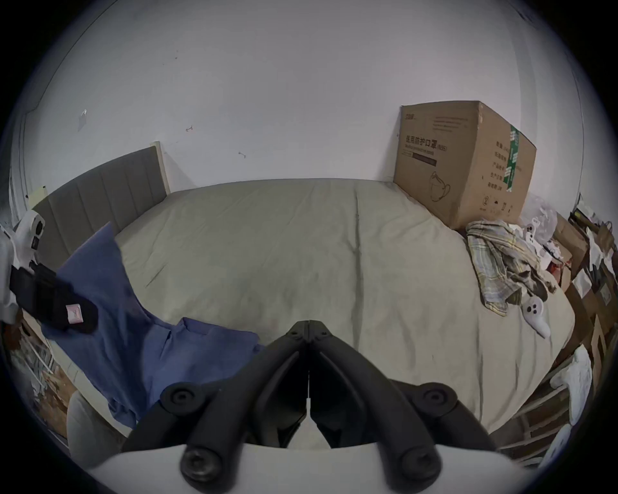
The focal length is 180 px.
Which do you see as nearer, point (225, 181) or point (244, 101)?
point (244, 101)

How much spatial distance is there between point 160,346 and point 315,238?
0.423m

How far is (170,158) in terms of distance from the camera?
2.869 feet

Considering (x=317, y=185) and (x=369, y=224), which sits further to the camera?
(x=317, y=185)

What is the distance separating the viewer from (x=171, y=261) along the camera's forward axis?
0.396 m

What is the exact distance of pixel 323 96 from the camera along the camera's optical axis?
2.491 feet

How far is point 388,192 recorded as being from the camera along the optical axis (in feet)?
2.738

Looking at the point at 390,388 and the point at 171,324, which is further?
the point at 171,324

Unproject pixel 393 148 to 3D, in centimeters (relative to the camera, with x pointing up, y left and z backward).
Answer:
(59.6, -50.9, -92.7)

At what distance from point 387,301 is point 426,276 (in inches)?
5.42

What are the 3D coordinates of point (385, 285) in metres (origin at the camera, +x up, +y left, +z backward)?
(-0.077, -0.155, -0.342)

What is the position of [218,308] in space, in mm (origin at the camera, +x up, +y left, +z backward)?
(-111, 163, -293)

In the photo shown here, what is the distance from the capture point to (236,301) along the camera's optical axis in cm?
31.0

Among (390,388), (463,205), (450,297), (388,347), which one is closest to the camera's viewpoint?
(390,388)

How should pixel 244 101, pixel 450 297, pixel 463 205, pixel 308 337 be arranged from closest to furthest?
pixel 308 337 < pixel 450 297 < pixel 463 205 < pixel 244 101

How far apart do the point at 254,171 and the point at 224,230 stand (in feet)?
2.015

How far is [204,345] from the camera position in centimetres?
21.5

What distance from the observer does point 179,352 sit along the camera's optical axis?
7.91 inches

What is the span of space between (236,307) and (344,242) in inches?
11.76

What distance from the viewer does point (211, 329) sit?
24.2 cm

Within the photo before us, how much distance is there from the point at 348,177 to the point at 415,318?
93.4cm

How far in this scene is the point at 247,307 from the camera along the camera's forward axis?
0.981 feet

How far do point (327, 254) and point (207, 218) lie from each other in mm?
464
